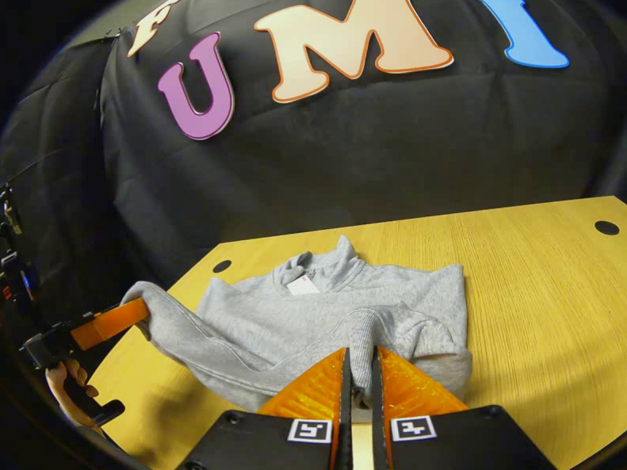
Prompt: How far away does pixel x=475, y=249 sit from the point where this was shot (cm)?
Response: about 37.1 centimetres

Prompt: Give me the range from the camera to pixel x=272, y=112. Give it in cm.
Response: about 50.0 centimetres

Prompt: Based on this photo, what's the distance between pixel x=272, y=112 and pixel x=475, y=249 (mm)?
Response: about 518 millimetres

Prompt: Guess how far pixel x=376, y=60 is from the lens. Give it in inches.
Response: about 14.7 inches

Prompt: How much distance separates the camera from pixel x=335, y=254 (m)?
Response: about 0.453 metres

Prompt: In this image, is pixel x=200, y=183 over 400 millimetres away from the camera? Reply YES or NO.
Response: YES

